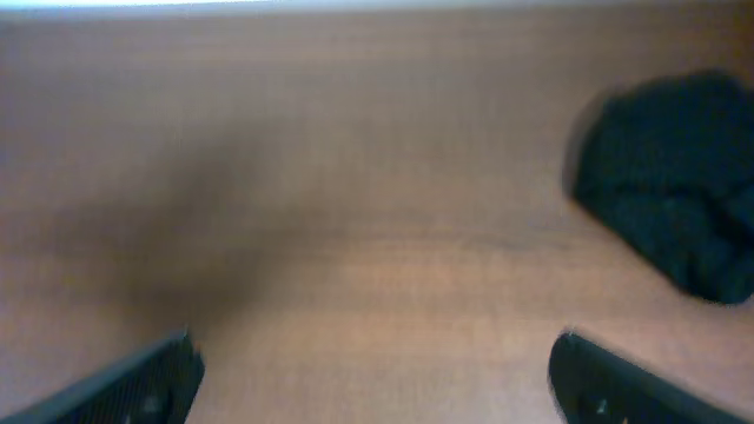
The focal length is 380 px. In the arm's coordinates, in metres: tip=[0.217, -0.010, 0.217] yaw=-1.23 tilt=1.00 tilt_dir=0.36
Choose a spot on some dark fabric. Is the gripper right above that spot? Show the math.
Dark fabric: at (666, 165)
Where the gripper would land: (383, 419)
Gap right in the image ≈ 0.259 m
Gap up in the image ≈ 0.198 m
Image right, in the arm's axes = (cos(yaw), sin(yaw)) = (cos(-1.23), sin(-1.23)) = (0.334, -0.942)
Image up, in the arm's axes = (-sin(yaw), cos(yaw)) = (0.942, 0.334)
Move = gap right × image right + gap up × image up = 0.259 × (0.334, -0.942) + 0.198 × (0.942, 0.334) = (0.273, -0.178) m
New position = tip + move = (0.217, -0.010) + (0.273, -0.178) = (0.490, -0.188) m
Length of the move = √(0.273² + (-0.178)²) = 0.326 m
Lined up (within 0.02 m)? 0.326 ≥ 0.02, so no
